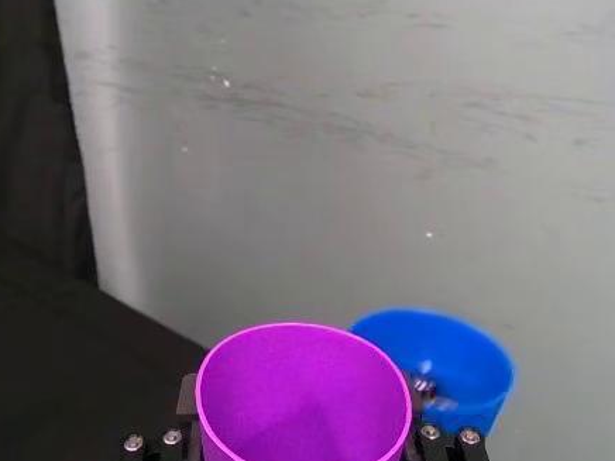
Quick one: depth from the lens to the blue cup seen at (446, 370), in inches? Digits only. 9.7
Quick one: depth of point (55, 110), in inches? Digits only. 32.7
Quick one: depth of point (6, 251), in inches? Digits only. 25.5
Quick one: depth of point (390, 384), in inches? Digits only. 6.0
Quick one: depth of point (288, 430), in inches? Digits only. 6.7
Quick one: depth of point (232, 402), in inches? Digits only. 6.3
